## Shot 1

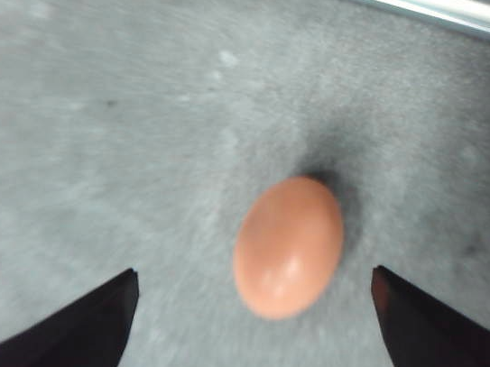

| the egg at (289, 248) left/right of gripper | right |
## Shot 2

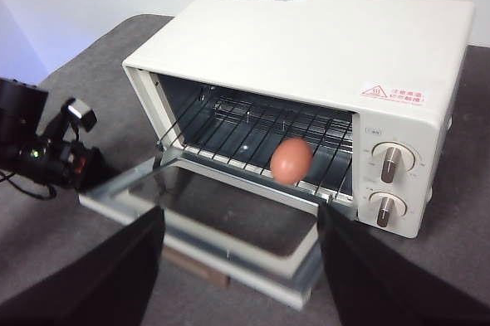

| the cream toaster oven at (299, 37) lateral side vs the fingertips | right |
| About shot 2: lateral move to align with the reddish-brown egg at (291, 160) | right: 2.3 in |
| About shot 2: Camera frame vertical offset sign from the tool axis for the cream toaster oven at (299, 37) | up |
